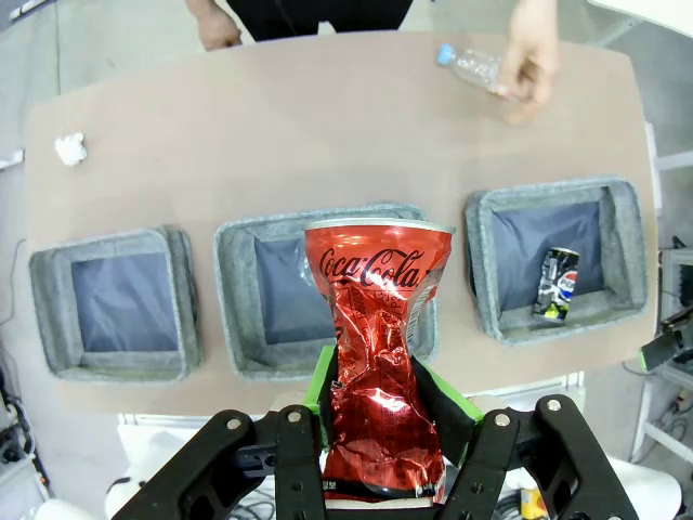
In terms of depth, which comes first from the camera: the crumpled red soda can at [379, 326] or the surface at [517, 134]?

the crumpled red soda can at [379, 326]

